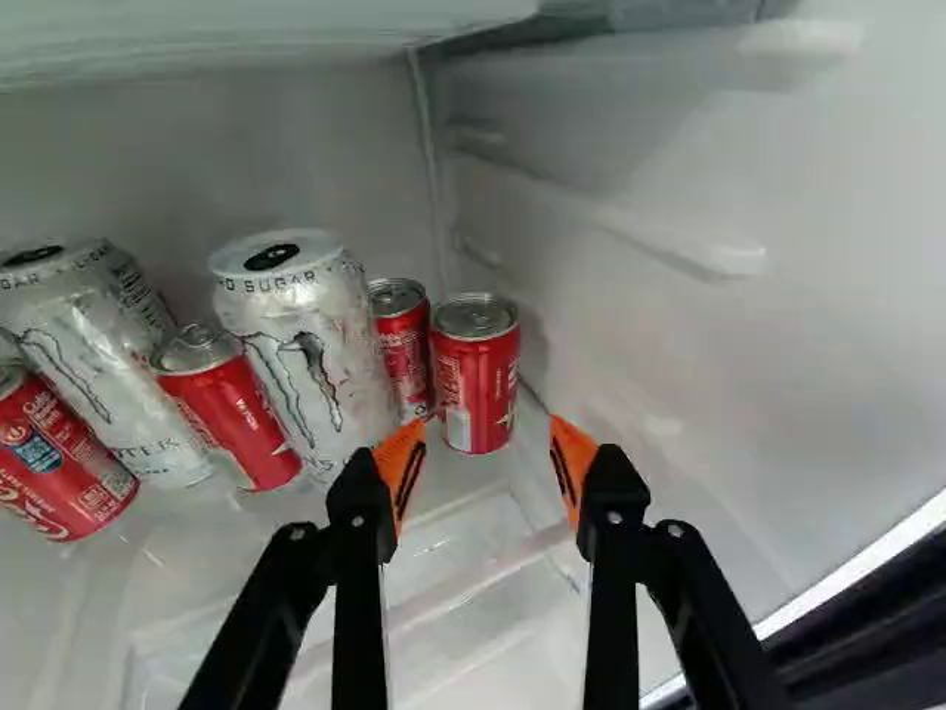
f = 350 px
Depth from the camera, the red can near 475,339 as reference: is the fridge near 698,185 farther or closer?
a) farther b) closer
b
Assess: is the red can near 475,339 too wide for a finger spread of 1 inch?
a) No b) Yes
b
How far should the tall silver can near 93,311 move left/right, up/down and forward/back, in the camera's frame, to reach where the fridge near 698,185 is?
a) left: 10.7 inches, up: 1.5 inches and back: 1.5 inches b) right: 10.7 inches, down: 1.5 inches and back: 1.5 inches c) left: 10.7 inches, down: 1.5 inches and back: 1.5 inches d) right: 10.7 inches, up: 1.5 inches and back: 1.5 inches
d
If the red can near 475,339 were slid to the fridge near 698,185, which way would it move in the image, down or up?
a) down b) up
b
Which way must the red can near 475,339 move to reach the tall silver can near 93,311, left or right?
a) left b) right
a
